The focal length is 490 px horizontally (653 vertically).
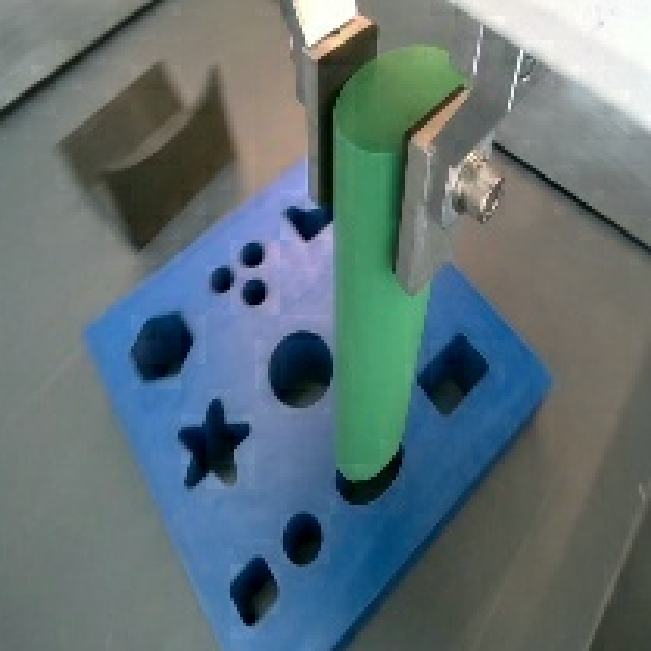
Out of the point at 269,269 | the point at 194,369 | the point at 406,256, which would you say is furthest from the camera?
the point at 269,269

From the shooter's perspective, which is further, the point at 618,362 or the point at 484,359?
the point at 618,362

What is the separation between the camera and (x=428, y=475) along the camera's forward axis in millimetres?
288

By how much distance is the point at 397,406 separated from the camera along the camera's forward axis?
0.661 ft

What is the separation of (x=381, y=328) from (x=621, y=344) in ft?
0.968

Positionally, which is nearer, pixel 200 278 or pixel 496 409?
pixel 496 409

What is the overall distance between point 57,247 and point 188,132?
0.145 meters

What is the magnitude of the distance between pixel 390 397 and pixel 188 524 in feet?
0.512

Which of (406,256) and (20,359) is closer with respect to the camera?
(406,256)

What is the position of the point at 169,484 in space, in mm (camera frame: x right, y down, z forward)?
(-93, 72, 298)

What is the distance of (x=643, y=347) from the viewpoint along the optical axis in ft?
1.195

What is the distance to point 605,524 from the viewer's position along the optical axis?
0.315 m

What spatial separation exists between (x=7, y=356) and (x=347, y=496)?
0.294 meters

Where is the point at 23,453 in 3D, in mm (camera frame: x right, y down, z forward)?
(-223, 71, 368)

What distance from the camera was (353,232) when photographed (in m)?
0.136

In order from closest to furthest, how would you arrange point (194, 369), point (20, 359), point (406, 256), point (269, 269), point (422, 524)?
point (406, 256), point (422, 524), point (194, 369), point (269, 269), point (20, 359)

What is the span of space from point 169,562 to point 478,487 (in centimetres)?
21.1

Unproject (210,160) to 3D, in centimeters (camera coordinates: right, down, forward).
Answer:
(-10.7, -11.6, 46.0)

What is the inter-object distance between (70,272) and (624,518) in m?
0.460

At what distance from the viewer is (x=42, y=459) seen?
365mm

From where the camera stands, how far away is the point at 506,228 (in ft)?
1.381

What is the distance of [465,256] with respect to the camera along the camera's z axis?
0.412 m

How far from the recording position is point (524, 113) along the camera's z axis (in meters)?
0.443
